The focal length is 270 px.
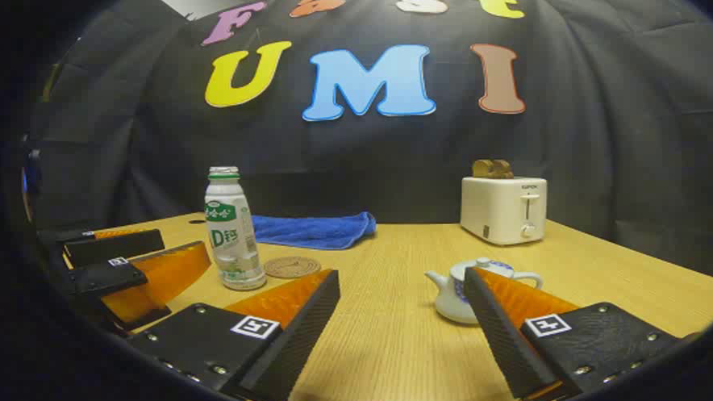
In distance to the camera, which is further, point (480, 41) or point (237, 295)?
point (480, 41)

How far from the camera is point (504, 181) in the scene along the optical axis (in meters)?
0.420

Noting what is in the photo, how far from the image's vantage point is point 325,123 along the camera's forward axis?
0.670 metres

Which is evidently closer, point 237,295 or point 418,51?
point 237,295

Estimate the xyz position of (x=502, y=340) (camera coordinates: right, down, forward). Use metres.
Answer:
(0.054, 0.065, 0.075)

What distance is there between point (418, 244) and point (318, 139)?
1.338 ft

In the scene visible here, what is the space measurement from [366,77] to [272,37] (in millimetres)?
446

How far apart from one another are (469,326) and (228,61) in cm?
103.4

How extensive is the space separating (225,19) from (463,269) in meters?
1.368

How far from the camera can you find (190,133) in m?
0.704

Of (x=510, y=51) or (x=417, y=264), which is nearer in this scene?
(x=417, y=264)

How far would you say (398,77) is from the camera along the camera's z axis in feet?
2.086

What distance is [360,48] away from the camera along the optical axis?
26.03 inches

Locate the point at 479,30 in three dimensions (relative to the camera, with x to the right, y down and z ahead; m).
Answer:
(0.389, -0.632, 0.594)

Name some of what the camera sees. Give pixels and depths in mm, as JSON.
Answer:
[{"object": "bottle", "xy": [233, 228], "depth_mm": 265}, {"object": "small white teapot", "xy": [455, 290], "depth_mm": 219}, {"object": "toaster", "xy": [503, 208], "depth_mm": 423}]

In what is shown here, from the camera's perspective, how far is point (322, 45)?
0.686m

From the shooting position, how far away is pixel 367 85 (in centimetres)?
64.8

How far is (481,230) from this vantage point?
0.489 metres
